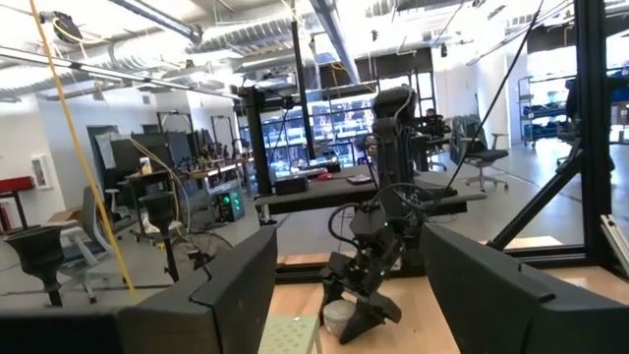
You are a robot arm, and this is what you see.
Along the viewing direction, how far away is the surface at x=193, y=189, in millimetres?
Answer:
4965 mm.
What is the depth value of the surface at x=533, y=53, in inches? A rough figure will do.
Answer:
184 in.
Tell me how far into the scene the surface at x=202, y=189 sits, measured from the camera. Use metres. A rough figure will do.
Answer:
5.06 m.
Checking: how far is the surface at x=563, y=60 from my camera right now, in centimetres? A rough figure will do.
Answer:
455 cm.
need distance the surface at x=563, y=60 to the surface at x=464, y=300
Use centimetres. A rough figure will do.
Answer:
596 cm.
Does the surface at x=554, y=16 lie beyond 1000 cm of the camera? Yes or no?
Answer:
No.
